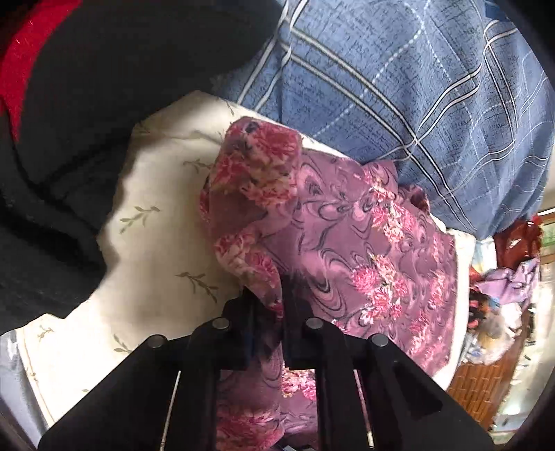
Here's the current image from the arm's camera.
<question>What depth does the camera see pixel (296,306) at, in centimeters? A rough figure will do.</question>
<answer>9 centimeters</answer>
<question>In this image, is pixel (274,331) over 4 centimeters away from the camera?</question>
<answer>Yes</answer>
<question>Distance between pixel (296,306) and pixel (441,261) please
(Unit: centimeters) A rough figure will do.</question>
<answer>29 centimeters</answer>
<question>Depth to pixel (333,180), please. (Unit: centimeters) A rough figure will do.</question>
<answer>15 centimeters</answer>
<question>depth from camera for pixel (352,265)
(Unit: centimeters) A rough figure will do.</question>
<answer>14 centimeters</answer>
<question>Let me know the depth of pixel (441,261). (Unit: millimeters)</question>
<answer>242 millimeters</answer>
